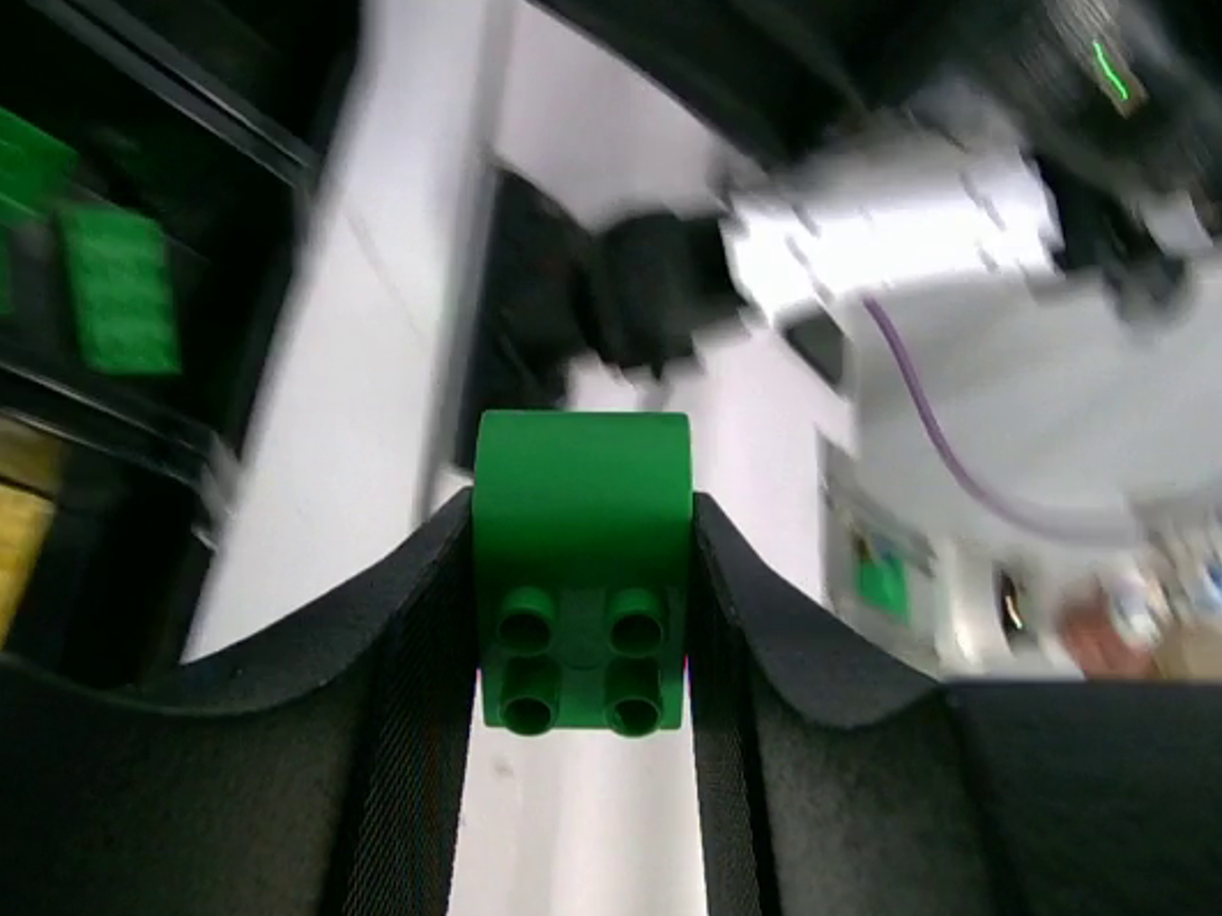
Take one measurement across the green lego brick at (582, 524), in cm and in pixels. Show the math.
True size ≈ 4.8 cm
Edges: (578, 727), (585, 414)
Size in pixels = √((585 − 578)² + (727 − 414)²) = 313 px
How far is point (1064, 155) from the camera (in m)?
0.230
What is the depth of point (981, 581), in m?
1.049
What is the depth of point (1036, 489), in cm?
174.0
